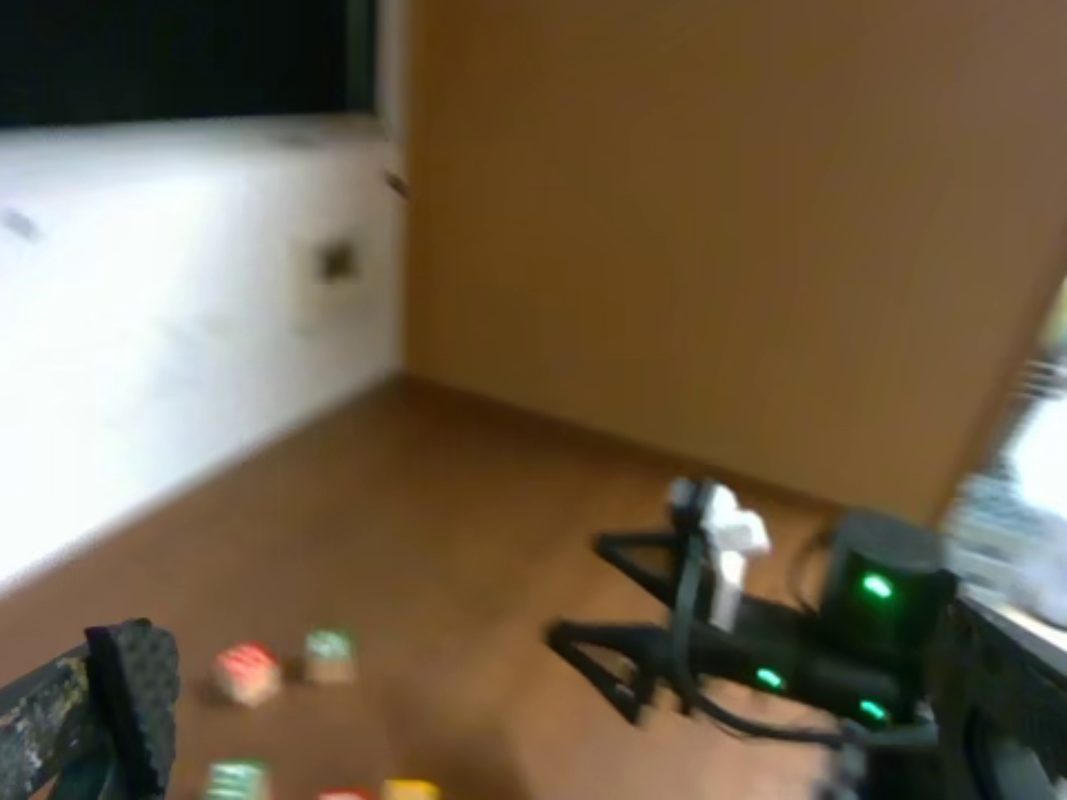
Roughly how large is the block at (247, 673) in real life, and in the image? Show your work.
Physical span ≈ 5.0 cm
Opposite edges: (231, 649), (265, 699)
Span in the image = √((265 - 231)² + (699 - 649)²) = 60 px
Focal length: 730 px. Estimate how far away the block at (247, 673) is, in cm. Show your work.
Depth = focal length × physical span / span in the image = 730 × 5.0 / 60 = 60.8 cm
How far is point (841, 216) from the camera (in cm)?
85.9
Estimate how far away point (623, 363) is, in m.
1.05
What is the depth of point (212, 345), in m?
0.83
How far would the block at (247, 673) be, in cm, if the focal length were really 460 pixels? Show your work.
Depth = focal length × physical span / span in the image = 460 × 5.0 / 60 = 38.3 cm
